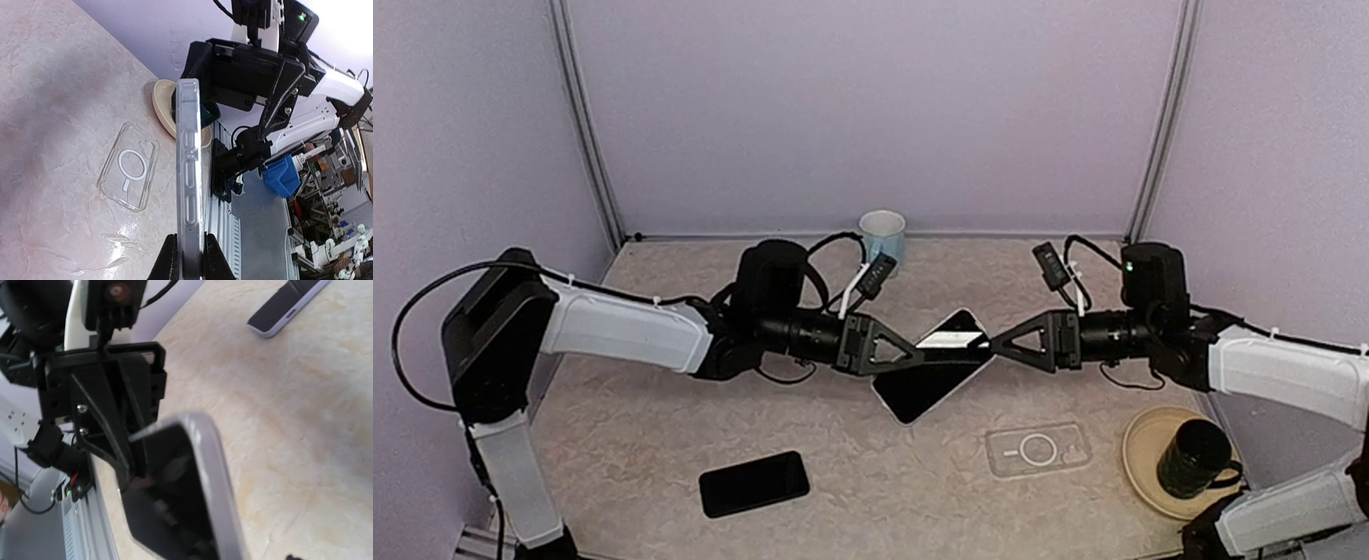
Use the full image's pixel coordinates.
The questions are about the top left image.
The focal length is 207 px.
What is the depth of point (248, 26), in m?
0.16
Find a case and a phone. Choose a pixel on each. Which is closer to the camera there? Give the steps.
Case: pixel (125, 174), depth ~ 30.7 cm
Phone: pixel (189, 163), depth ~ 8.2 cm
Compare the depths: 8.2 < 30.7
Answer: phone
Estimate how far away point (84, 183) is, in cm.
24.4
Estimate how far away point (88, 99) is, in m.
0.32
